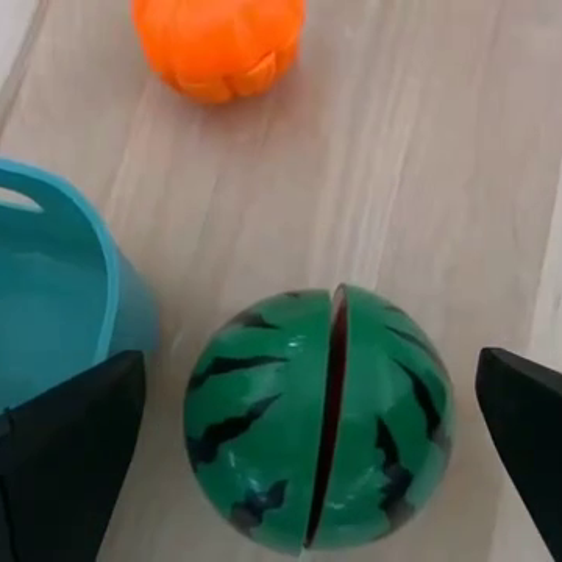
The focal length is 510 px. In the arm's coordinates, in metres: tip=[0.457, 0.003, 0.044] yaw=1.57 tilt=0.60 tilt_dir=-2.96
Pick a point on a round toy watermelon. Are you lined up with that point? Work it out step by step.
Round toy watermelon: pixel (319, 405)
Where the gripper would land, going straight down: (310, 369)
Offset right in the picture ≈ 0.002 m
Offset up in the picture ≈ -0.007 m
Picture right, in the arm's axes = (cos(yaw), sin(yaw)) = (cos(1.57), sin(1.57)) = (0.001, 1.000)
Picture up, in the arm's axes = (-sin(yaw), cos(yaw)) = (-1.000, 0.001)
Move = offset right × picture right + offset up × picture up = 0.002 × (0.001, 1.000) + (-0.007) × (-1.000, 0.001) = (0.007, 0.002) m
Target = tip + move = (0.457, 0.003) + (0.007, 0.002) = (0.464, 0.005) m
Distance to move = √(0.007² + 0.002²) = 0.007 m
Lined up (within 0.02 m)? 0.007 < 0.02, so yes
